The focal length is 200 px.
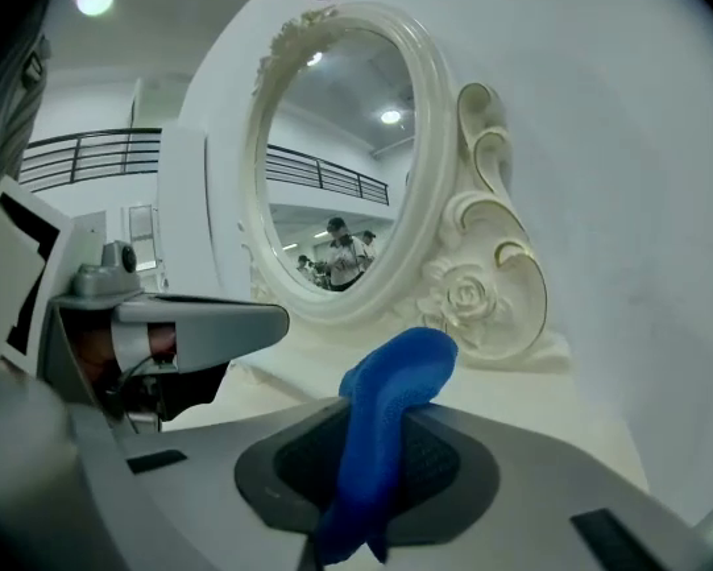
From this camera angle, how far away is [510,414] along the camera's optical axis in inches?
5.14

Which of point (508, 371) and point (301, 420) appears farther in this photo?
point (508, 371)

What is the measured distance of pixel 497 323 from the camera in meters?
0.184

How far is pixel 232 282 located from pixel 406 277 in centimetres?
81.9

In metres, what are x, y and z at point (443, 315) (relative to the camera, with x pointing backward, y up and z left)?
(-0.218, -0.035, -0.101)

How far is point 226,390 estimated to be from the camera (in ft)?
1.337

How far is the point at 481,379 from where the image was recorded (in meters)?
0.191

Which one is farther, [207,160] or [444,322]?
[207,160]

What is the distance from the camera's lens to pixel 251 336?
4.44 inches

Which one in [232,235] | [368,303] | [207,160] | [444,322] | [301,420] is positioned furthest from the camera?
[207,160]

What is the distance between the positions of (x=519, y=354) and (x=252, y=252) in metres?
0.582

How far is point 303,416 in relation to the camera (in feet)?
0.251

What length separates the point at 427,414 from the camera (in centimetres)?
7.6

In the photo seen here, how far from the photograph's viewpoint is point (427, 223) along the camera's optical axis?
21.0cm

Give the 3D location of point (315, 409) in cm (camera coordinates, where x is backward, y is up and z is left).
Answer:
(-8.4, -5.9, 2.0)

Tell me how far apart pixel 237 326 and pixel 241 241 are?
1.699 ft

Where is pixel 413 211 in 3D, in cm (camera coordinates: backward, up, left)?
(-21.7, 8.5, -6.4)

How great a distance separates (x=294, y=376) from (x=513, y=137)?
0.425 m

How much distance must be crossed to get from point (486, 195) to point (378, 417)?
211 millimetres

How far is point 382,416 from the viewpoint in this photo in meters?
0.087

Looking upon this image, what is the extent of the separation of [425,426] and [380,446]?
0.030 metres

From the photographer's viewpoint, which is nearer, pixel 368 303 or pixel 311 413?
pixel 311 413

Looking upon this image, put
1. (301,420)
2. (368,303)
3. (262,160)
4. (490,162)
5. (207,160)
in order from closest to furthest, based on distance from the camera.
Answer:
(301,420)
(490,162)
(368,303)
(262,160)
(207,160)
